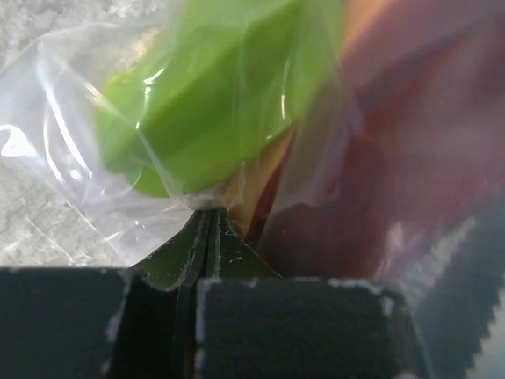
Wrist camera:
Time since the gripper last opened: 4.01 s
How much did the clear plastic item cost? Can't tell from the photo.
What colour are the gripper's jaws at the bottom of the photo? The gripper's jaws are black.
Am I, at my fingertips, closer than 30 millimetres to the bag at (x=46, y=134)? Write 1 for yes and 0 for no. 0
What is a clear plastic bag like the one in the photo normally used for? It is normally used for holding, carrying or protecting things.
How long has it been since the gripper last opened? It has been 4.01 s since the gripper last opened.
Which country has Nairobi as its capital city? Kenya
